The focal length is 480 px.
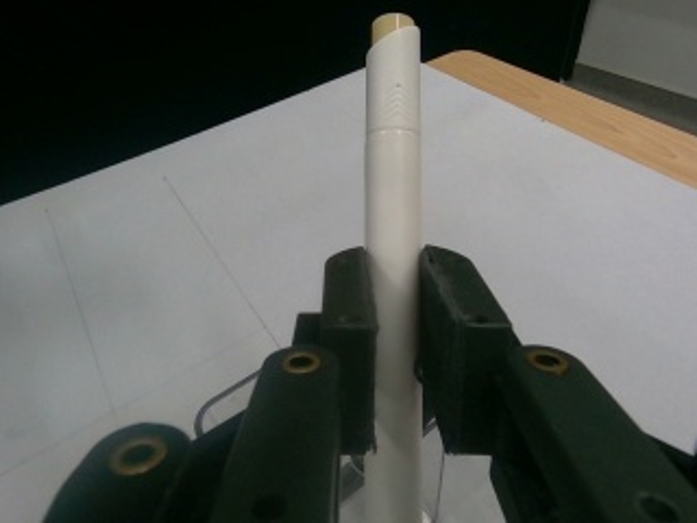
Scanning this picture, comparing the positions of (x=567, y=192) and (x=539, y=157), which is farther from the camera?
(x=539, y=157)

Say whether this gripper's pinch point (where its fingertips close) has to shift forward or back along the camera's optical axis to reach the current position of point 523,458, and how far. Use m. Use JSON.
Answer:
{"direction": "back", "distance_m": 0.046}

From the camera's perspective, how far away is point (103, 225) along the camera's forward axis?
366 mm

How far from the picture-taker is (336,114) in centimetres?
45.0

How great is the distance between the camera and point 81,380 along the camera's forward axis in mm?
269

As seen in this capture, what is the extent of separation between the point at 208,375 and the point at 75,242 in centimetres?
17.4

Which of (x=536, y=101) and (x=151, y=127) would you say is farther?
(x=151, y=127)

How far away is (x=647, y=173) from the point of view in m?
0.345

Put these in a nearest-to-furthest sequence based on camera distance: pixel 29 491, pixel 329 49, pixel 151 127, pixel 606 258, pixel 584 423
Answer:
pixel 584 423 < pixel 29 491 < pixel 606 258 < pixel 151 127 < pixel 329 49

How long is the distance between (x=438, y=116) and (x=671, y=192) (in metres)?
0.196

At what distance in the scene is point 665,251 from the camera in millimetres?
291

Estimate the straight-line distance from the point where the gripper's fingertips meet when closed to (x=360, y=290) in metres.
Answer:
0.026

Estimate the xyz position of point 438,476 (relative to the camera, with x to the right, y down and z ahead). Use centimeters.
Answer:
(4.1, 9.7, 21.2)

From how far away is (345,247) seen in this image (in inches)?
12.77

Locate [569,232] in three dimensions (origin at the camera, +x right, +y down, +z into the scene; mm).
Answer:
(147, -20, 312)

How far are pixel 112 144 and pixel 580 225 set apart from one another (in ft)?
2.166

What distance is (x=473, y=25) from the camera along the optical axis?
3.628 feet

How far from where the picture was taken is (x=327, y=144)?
0.414 metres

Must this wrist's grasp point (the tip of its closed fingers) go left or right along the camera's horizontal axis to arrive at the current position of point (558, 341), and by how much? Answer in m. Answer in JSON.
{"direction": "right", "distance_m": 0.104}

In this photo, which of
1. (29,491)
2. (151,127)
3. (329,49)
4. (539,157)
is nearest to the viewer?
(29,491)

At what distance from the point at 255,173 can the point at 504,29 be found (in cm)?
105.3

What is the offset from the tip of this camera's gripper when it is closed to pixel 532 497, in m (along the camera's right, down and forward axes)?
(0.015, 0.026, -0.049)

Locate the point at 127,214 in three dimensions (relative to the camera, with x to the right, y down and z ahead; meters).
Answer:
(-0.173, -0.037, 0.372)

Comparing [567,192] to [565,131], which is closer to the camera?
[567,192]

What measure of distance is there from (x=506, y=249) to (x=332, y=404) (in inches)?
10.51

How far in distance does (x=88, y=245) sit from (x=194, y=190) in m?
0.089

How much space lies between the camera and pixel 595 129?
424 mm
